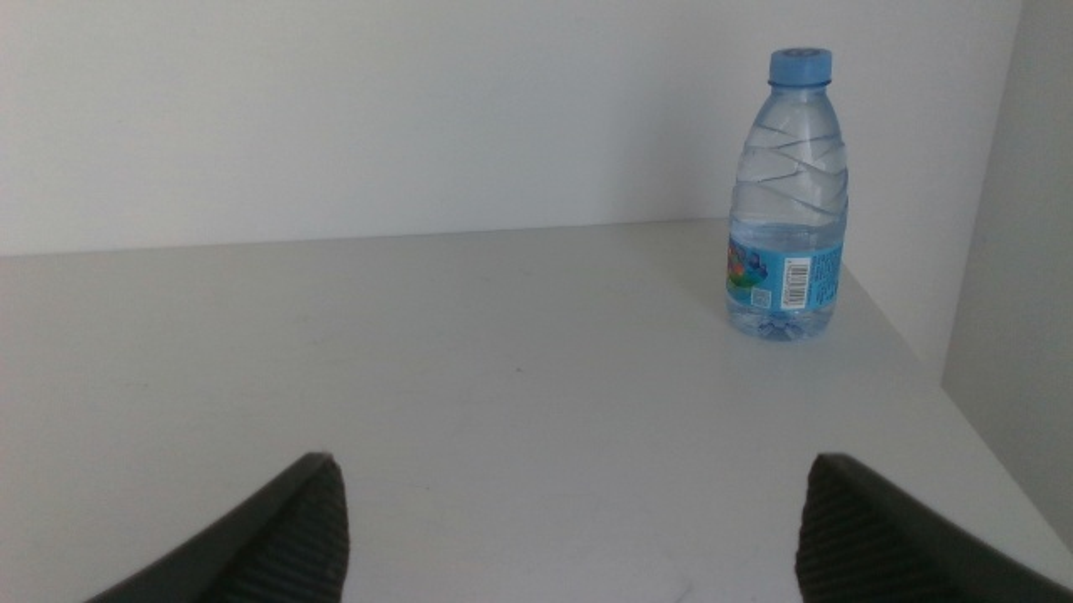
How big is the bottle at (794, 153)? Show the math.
Actual size ≈ 16.4 cm
Edges: (777, 338), (804, 49)
Size in the image = √((804 − 777)² + (338 − 49)²) = 290 px
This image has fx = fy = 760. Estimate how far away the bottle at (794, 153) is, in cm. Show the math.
Distance = focal length × actual size / size in the image = 760 × 16.4 / 290 = 43.0 cm
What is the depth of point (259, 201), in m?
0.636
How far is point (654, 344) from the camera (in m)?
0.477
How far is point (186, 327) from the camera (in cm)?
52.4
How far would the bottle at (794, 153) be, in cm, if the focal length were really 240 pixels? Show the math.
Distance = focal length × actual size / size in the image = 240 × 16.4 / 290 = 13.6 cm
